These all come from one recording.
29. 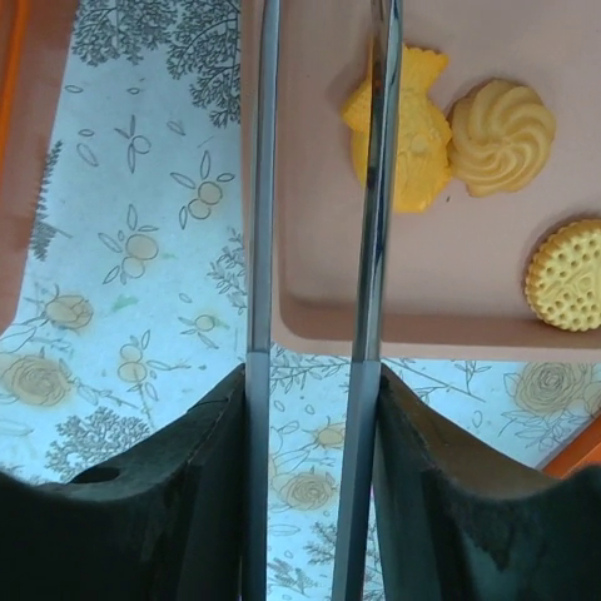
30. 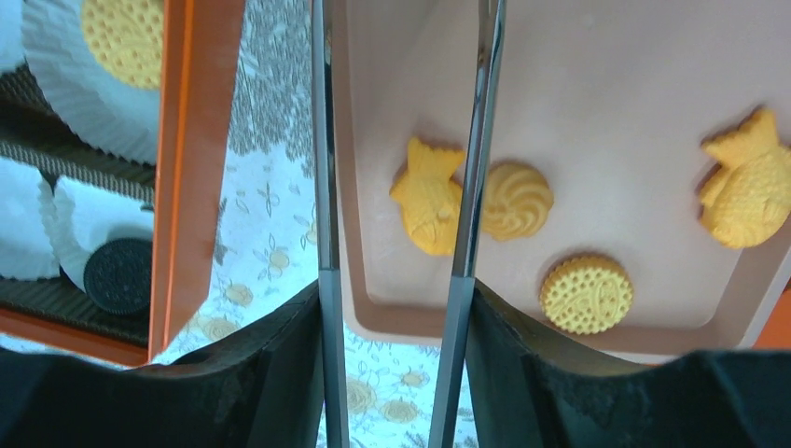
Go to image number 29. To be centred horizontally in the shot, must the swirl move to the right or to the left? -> left
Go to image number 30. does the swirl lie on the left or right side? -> right
